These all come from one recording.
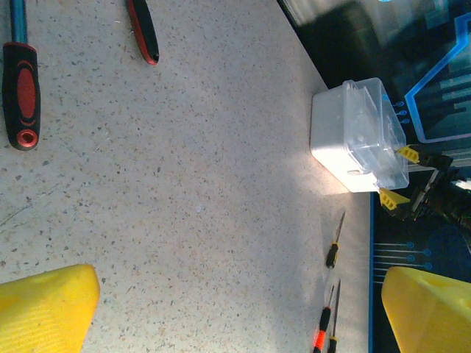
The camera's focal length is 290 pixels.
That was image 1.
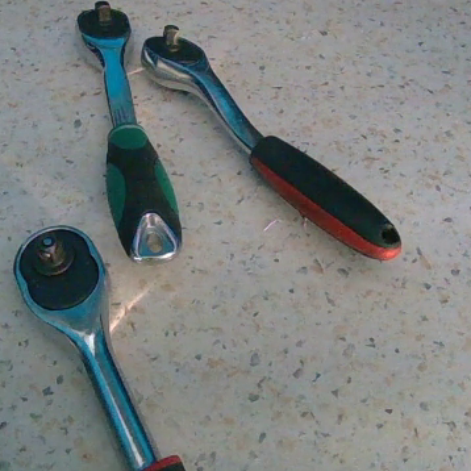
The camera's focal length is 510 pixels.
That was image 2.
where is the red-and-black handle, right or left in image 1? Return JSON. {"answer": "left"}
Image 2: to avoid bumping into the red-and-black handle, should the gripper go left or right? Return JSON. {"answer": "left"}
